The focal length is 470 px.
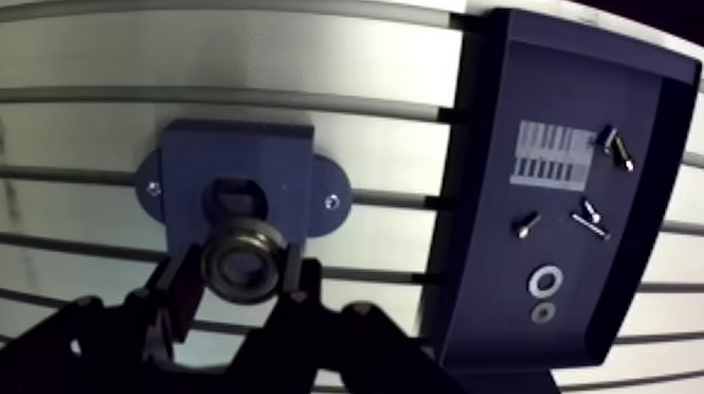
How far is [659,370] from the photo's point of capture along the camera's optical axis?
1.085 ft

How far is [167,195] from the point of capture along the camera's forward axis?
22.3 centimetres

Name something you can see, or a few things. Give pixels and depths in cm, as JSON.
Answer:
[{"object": "dark tray", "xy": [567, 183], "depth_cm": 25.0}]

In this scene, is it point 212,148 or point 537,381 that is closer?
point 212,148

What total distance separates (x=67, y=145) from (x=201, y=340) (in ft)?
0.51

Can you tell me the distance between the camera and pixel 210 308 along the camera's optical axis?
28.1cm

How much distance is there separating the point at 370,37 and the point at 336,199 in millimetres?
85

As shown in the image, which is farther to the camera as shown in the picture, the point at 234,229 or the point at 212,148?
the point at 212,148

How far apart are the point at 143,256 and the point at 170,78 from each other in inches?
4.51

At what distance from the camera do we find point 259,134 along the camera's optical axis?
0.706 ft

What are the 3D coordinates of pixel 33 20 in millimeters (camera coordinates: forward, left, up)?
(204, 176, 102)

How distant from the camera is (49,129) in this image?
0.754 ft

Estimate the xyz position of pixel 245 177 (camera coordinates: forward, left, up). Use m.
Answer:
(0.222, 0.051, 0.010)

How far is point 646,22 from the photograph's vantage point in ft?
0.72

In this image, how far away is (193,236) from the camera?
233 mm

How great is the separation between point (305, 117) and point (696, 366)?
41.8 cm

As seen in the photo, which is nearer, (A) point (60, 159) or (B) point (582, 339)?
(A) point (60, 159)

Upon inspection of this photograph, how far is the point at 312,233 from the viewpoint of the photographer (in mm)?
248
